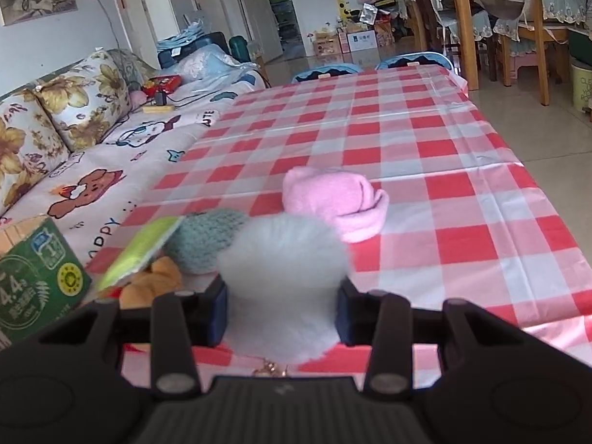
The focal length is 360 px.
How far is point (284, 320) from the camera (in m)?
0.120
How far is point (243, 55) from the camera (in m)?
2.072
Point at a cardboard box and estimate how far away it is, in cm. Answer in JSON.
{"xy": [23, 287], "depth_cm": 30.1}
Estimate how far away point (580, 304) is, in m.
0.208
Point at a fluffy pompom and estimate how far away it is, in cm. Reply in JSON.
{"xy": [284, 267], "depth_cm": 12.4}
